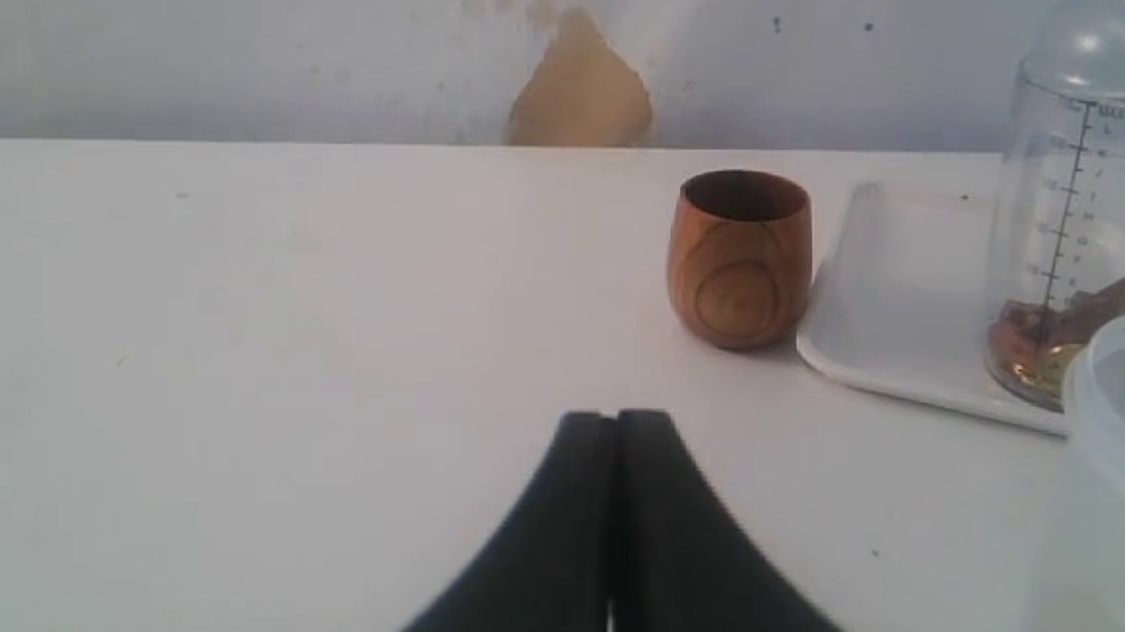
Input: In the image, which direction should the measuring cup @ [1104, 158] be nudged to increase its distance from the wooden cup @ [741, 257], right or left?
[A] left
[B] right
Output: B
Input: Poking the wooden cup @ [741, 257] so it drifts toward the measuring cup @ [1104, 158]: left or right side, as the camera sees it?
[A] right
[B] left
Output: B
